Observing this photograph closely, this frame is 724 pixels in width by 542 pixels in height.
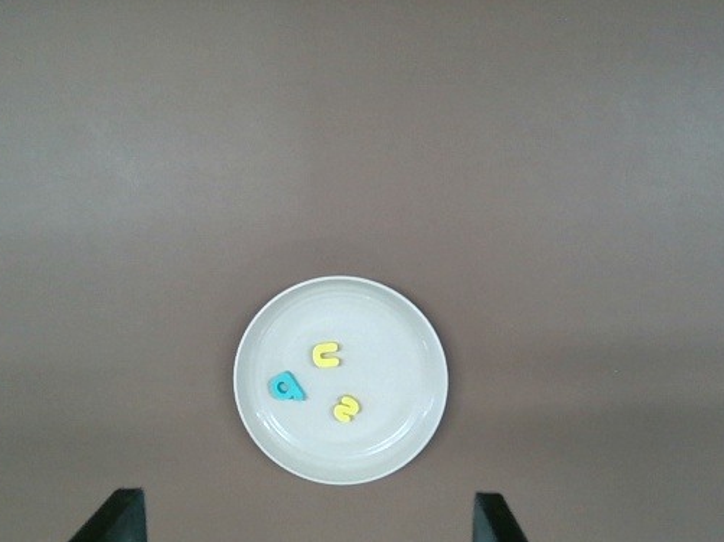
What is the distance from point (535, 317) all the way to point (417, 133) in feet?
0.67

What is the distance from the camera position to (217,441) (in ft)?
1.79

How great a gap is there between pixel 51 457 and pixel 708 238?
67.4 centimetres

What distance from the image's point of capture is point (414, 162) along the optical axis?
521 millimetres

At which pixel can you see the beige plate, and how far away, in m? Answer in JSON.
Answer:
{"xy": [263, 430], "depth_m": 0.529}

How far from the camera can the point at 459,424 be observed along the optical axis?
53.3 centimetres

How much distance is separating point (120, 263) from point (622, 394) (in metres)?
0.50

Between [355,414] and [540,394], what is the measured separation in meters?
0.18

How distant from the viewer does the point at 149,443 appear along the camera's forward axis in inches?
21.54

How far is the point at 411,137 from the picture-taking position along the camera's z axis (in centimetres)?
51.9

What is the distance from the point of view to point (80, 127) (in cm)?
53.0

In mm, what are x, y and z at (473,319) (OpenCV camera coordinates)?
(105, 46, 527)

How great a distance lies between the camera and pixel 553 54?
510 millimetres

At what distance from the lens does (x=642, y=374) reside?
0.52 meters

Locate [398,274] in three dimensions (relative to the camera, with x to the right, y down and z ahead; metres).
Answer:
(0.034, 0.004, 0.527)
